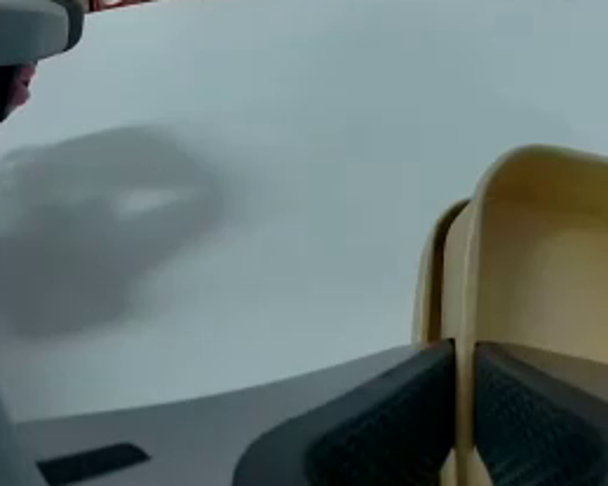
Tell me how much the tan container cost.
Can't tell from the photo.
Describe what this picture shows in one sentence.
Dark gripper fingers pinch the rim of a tan container, with another tan rim beside it, above a plain white surface with a soft grey shadow on the left.
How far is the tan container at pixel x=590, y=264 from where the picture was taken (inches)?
4.7
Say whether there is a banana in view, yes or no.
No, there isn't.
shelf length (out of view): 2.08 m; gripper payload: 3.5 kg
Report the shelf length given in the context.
2.08 m
